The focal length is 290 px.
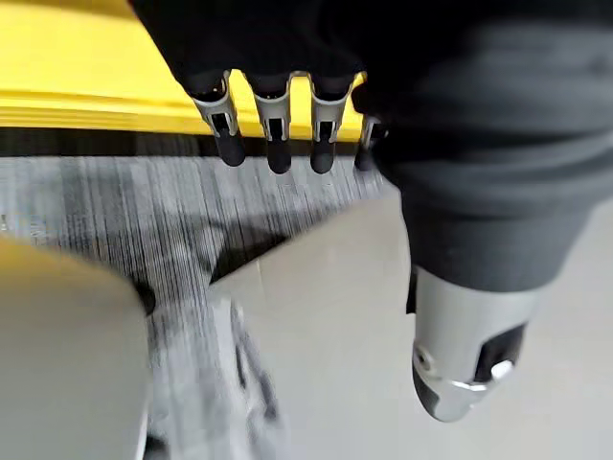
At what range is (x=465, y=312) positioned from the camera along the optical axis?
62 mm

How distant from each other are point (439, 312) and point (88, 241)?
615 mm

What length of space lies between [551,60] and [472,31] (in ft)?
0.038

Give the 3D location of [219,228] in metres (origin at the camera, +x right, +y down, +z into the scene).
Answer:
(-0.202, -0.020, 0.607)

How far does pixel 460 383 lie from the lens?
74 mm

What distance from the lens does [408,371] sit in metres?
0.152

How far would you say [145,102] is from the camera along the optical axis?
0.405 m

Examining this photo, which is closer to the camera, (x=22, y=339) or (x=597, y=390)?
(x=597, y=390)

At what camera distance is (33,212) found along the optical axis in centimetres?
48.1

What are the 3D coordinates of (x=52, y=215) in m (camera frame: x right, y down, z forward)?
(-0.455, -0.039, 0.492)

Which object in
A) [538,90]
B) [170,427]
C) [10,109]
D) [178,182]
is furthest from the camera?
[178,182]

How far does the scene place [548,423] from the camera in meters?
0.098

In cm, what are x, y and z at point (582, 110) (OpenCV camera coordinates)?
(3.9, -1.8, 4.1)

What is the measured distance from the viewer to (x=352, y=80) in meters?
0.109

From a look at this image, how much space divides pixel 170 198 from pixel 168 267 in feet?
0.474

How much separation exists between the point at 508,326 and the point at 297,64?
79 millimetres

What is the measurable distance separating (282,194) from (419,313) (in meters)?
0.649

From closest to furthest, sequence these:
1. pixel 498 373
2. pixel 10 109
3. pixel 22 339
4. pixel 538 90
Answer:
pixel 538 90 → pixel 498 373 → pixel 22 339 → pixel 10 109

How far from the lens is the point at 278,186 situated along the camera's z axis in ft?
2.302

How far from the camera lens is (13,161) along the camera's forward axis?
48.5 centimetres

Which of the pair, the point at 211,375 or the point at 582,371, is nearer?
the point at 582,371

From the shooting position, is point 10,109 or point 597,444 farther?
point 10,109

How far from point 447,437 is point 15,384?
20.5cm
